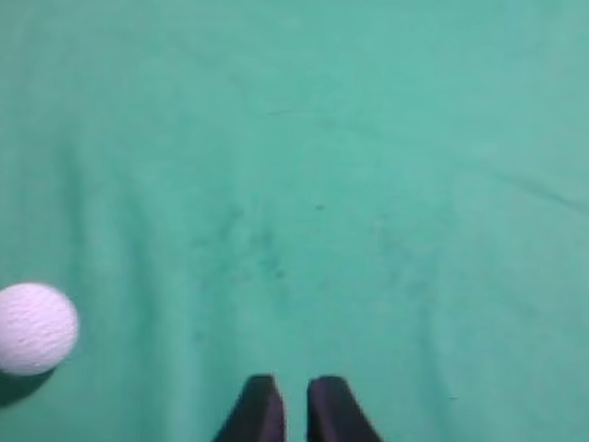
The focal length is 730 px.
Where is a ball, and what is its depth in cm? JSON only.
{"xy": [29, 326], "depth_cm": 29.7}
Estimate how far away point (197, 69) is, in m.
0.42
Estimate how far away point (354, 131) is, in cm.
40.2
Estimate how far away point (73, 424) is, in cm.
32.1
